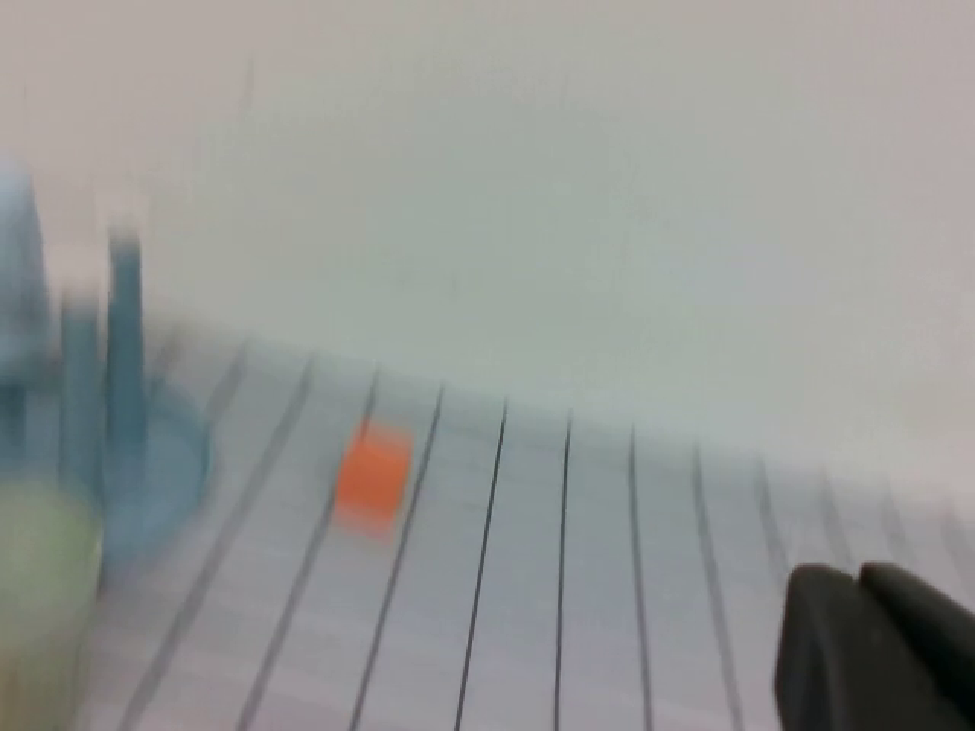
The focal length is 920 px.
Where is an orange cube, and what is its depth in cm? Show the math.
Location: (374, 472)
Edge pixels: (342, 466), (404, 486)
Size in pixels = √((404 - 342)² + (486 - 466)²) = 65 px
Physical size ≈ 3.8 cm
Distance = focal length · physical size / size in pixels = 920 · 3.8 / 65 = 53.8 cm
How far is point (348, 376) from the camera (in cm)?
67.4
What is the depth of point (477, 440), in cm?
64.1
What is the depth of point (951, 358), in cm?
65.6
